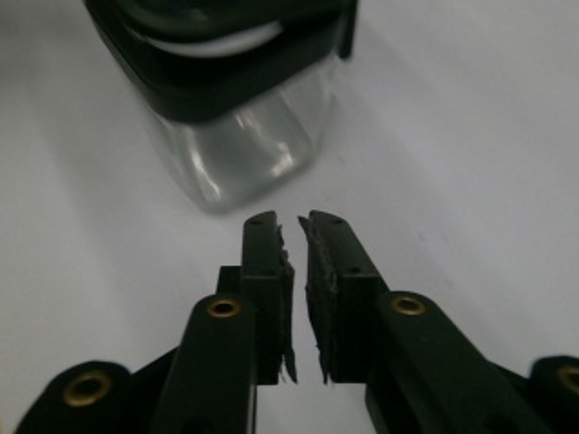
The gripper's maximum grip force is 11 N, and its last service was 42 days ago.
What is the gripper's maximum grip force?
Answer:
The gripper's maximum grip force is 11 N.
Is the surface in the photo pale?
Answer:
Yes, it is.
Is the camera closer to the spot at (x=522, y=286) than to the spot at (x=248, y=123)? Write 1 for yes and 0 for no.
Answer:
1
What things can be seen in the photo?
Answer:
Black gripper, clear container with black top, pale surface
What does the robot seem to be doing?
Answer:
Possibly reaching for a container
